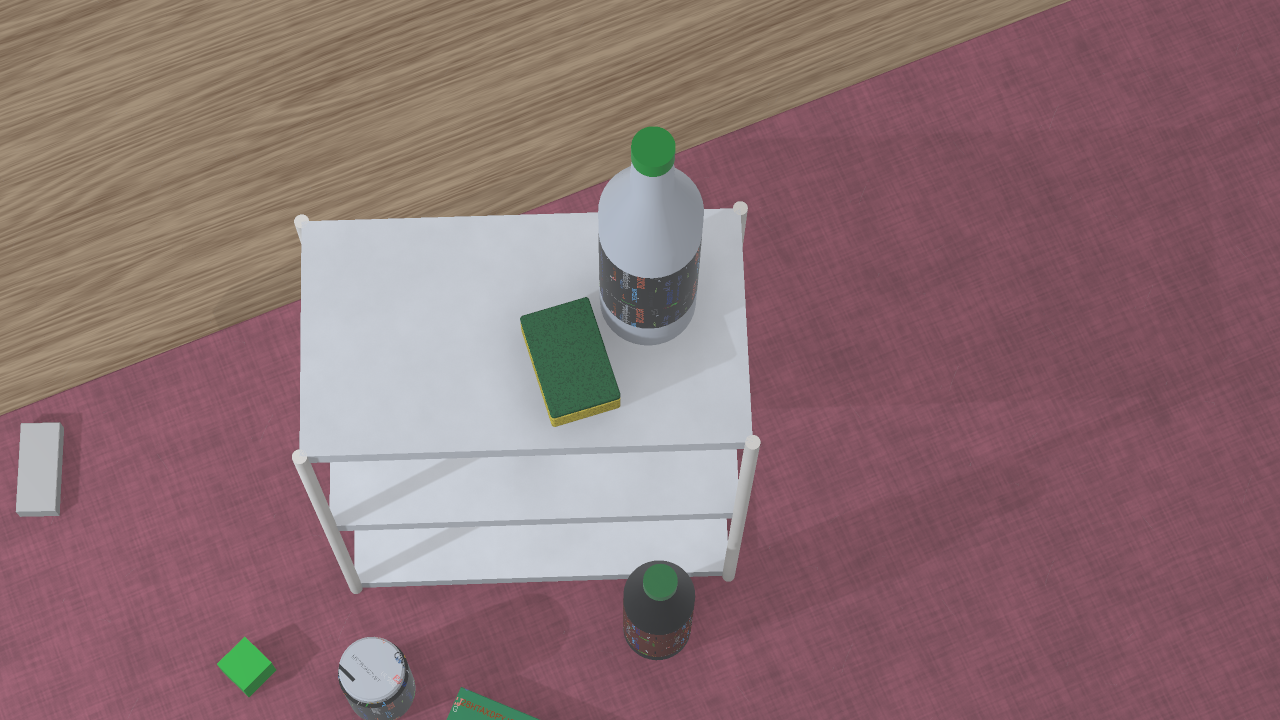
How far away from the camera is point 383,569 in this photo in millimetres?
2294

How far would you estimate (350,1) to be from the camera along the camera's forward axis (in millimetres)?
3364

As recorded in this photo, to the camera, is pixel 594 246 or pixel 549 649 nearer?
pixel 594 246

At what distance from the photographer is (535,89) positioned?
332.5 cm

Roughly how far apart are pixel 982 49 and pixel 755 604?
62.3 cm

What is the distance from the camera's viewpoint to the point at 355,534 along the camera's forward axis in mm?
2305

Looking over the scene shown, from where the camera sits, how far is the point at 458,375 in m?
1.92

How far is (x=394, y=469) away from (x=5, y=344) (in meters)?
1.26

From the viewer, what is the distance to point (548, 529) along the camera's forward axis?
2.31 meters

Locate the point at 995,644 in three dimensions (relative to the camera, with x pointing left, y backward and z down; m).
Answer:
(-0.332, -2.295, 0.266)

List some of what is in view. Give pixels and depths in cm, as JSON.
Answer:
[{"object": "bottle", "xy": [649, 243], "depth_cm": 173.5}, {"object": "block", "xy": [40, 469], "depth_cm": 232.0}]

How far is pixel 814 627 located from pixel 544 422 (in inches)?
19.82

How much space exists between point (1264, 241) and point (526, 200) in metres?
1.15

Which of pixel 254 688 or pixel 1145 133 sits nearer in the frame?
pixel 254 688

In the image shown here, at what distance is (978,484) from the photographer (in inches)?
92.30

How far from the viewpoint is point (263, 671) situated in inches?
88.46

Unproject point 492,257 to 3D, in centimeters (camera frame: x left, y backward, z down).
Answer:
(11.7, -194.6, -8.1)

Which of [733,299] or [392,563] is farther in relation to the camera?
[392,563]
